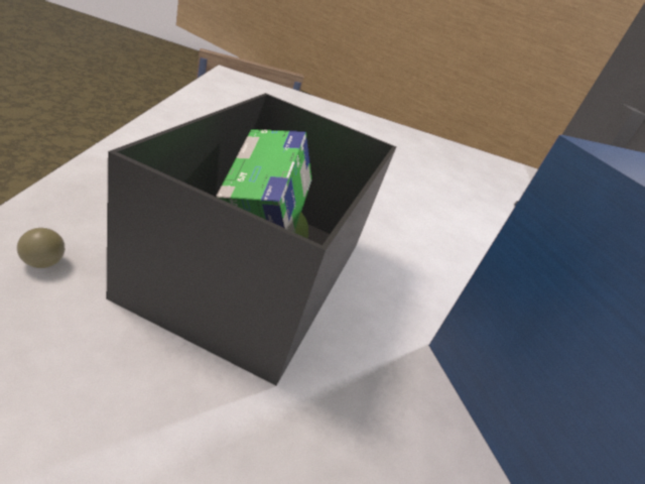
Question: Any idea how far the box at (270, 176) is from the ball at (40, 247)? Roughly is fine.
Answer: 242 millimetres

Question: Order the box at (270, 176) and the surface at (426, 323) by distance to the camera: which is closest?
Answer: the box at (270, 176)

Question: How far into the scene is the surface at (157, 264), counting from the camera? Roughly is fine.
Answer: 398 millimetres

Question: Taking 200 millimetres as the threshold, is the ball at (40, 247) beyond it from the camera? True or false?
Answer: true

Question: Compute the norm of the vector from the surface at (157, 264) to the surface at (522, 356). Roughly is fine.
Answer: 351 millimetres

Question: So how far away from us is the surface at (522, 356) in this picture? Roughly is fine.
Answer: 404 millimetres

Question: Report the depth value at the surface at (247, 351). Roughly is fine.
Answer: 412 millimetres

